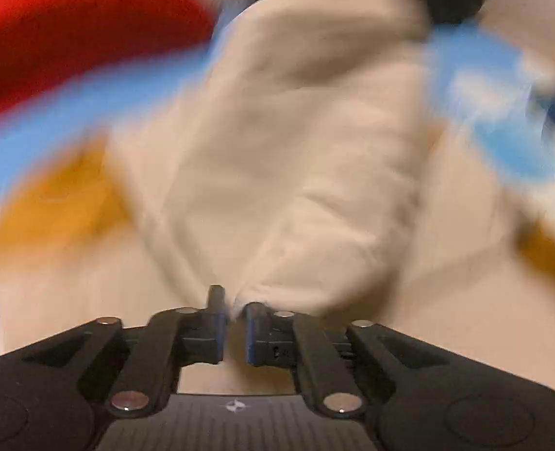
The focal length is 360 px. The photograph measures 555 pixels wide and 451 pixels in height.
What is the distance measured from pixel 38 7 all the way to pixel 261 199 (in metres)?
0.577

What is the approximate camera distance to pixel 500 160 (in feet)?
1.414

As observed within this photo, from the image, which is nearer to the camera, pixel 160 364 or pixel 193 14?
pixel 160 364

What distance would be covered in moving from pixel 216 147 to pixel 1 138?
0.544 metres

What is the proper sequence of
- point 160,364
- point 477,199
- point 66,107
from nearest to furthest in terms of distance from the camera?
point 160,364
point 477,199
point 66,107

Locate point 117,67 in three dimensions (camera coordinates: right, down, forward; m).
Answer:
(-0.312, -0.312, 0.610)

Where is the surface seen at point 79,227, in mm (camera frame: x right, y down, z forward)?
(-183, 4, 299)

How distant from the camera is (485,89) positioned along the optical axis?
22.52 inches

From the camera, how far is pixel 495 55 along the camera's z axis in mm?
702

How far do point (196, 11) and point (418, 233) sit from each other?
0.579m

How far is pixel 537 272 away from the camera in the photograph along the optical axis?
0.292m

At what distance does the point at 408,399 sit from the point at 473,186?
38.4 centimetres

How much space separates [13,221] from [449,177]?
0.496 m

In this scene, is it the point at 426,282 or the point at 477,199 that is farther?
the point at 477,199

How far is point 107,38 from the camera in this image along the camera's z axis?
1.812ft

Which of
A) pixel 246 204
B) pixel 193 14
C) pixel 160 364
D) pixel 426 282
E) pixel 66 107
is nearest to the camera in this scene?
pixel 160 364

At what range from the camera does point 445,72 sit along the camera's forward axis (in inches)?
23.96

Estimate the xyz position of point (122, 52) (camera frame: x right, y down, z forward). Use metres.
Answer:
(-0.294, -0.335, 0.591)

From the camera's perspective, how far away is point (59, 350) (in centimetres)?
7.2

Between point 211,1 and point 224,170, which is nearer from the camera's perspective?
point 224,170

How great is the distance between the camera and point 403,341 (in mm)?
86

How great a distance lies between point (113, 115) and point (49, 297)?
34.1 centimetres

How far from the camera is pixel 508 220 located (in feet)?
1.126
